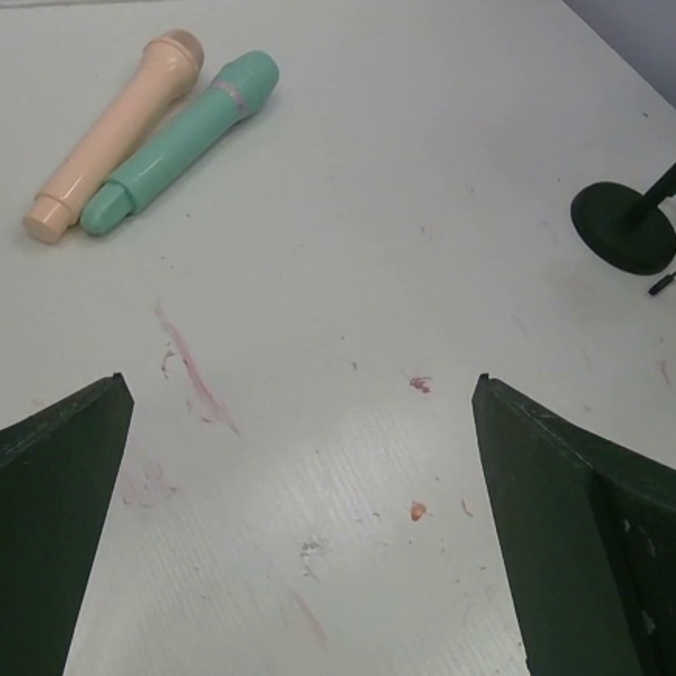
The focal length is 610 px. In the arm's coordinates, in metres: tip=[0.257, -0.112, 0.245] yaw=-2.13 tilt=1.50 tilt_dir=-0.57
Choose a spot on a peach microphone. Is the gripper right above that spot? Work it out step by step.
Peach microphone: at (172, 61)
Spot straight below the gripper: (211, 592)
Error right in the image ≈ -0.081 m
Error up in the image ≈ 0.390 m
Image right, in the arm's axes = (cos(yaw), sin(yaw)) = (cos(-2.13), sin(-2.13)) = (-0.531, -0.848)
Image up, in the arm's axes = (-sin(yaw), cos(yaw)) = (0.848, -0.531)
Move = error right × image right + error up × image up = -0.081 × (-0.531, -0.848) + 0.390 × (0.848, -0.531) = (0.374, -0.138) m
Target = tip + move = (0.257, -0.112) + (0.374, -0.138) = (0.631, -0.250) m
Length of the move = √(0.374² + (-0.138)²) = 0.399 m
Lined up (within 0.02 m)? 0.399 ≥ 0.02, so no
